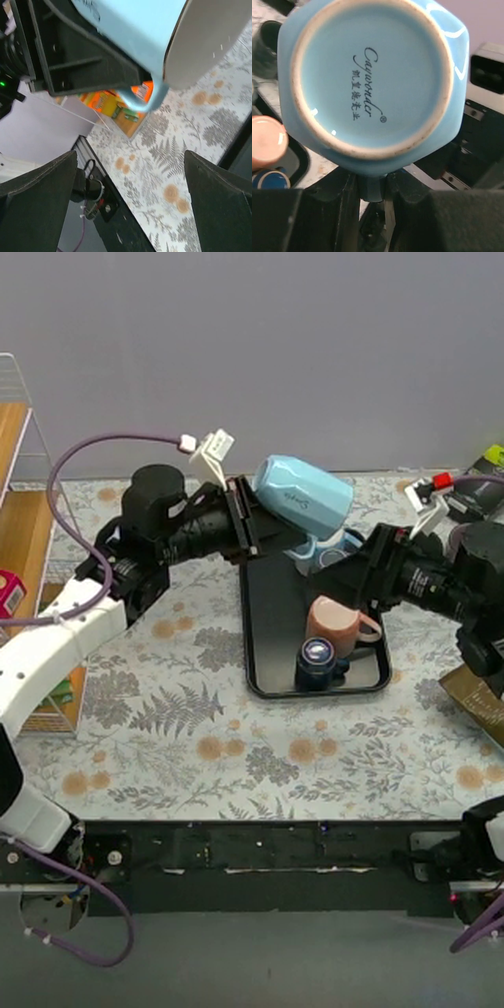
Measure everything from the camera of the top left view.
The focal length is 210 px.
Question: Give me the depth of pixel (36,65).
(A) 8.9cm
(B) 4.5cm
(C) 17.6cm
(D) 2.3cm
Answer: C

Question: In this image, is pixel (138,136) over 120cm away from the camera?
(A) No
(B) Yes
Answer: A

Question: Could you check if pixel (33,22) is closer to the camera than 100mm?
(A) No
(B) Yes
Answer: A

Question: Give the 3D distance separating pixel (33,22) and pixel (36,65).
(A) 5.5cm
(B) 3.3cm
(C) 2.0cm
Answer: B

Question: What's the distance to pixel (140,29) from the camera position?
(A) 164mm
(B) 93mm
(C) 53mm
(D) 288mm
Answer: B

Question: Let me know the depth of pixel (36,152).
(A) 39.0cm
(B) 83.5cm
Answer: B

